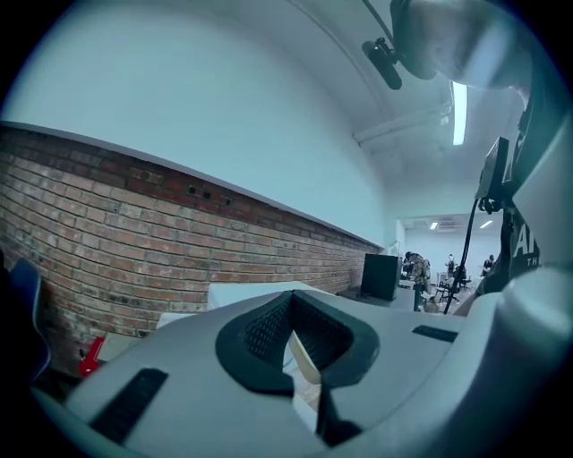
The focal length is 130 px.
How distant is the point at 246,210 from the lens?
30.62 inches

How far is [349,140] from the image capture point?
59.52 inches

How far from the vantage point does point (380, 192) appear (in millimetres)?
2407

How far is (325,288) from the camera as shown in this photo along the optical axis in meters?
1.268

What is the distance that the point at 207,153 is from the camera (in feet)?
1.681

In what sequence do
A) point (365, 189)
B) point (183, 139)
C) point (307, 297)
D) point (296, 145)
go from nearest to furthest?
point (307, 297), point (183, 139), point (296, 145), point (365, 189)

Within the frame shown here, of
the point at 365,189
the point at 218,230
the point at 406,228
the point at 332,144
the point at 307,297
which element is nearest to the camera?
the point at 307,297

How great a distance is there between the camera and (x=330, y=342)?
0.212 feet

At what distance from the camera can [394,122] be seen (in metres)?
1.181

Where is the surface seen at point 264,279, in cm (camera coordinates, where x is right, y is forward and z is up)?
(-15.3, 83.7, -34.7)

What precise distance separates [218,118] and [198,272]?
0.787 meters

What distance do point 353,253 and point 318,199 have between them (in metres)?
1.111

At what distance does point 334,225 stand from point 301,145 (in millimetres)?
723

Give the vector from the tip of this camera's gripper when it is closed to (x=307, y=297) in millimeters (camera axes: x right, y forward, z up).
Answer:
(7, -14, -1)

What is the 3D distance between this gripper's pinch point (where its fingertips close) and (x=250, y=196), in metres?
0.685

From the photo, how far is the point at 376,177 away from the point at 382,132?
3.240 ft

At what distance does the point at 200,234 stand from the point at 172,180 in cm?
30.9

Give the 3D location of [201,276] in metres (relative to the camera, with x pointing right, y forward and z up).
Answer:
(-0.440, 0.600, -0.260)

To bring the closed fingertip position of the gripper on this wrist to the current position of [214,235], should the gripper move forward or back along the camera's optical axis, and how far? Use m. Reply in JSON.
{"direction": "forward", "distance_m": 0.547}

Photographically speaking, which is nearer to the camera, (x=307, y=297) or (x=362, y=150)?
(x=307, y=297)

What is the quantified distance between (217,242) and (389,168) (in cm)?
349.6

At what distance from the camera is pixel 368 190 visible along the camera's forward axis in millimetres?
1852

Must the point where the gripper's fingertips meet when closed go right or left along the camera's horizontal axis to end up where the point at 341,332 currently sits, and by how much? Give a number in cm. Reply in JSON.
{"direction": "right", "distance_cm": 2.1}

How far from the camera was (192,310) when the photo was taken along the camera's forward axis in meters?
0.549

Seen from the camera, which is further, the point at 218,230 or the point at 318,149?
the point at 318,149

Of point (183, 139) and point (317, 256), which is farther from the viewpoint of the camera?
point (317, 256)

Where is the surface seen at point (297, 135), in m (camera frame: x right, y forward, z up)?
(0.071, 0.884, 0.668)
